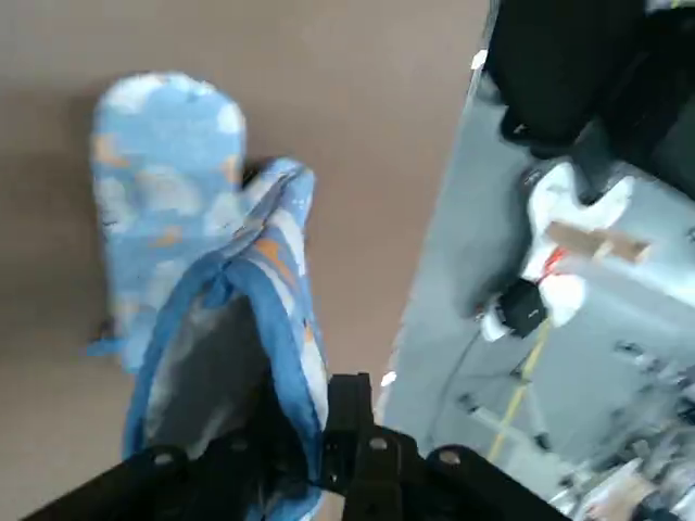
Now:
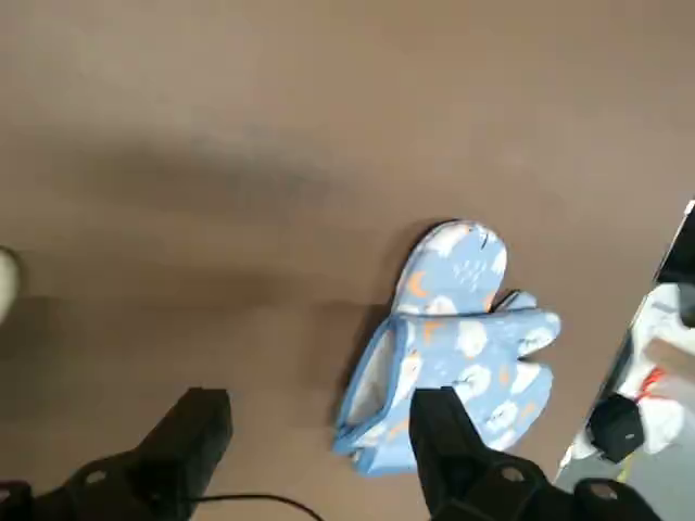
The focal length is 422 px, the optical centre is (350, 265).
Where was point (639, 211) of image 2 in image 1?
[414, 56]
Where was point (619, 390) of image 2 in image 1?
[523, 274]
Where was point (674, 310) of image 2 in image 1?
[568, 190]
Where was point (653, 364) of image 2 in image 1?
[554, 244]
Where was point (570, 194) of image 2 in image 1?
[314, 37]
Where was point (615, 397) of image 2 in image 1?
[519, 281]
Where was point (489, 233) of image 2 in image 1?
[200, 85]
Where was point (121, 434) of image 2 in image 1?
out of view
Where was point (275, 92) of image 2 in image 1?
out of view
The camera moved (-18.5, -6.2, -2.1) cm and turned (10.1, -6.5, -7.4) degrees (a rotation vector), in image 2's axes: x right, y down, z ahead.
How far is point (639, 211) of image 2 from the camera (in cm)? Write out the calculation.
Same point in image 1: (414, 56)
Lens distortion: small
Without the rotation = (414, 56) rotated by (-10.1, 6.5, 7.4) degrees = (479, 150)
Shift in x = 479 − 639 = -160 px
Pixels from centre = 479 − 350 = 129 px
Depth = (focal length × move right − pixels from centre × move ahead) / shift = (422 × (-18.5) − 129 × (-2.1)) / (-160) = (-7807 − (-270.9)) / (-160) = -7536.1 / (-160) = 47.1 cm
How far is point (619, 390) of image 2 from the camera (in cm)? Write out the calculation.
Same point in image 1: (523, 274)
Lens distortion: small
Without the rotation = (523, 274) rotated by (-10.1, 6.5, 7.4) degrees = (579, 380)
Shift in x = 579 − 619 = -40 px
Pixels from centre = 579 − 350 = 229 px
Depth = (focal length × move right − pixels from centre × move ahead) / shift = (422 × (-18.5) − 229 × (-2.1)) / (-40) = (-7807 − (-480.9)) / (-40) = -7326.1 / (-40) = 183.2 cm
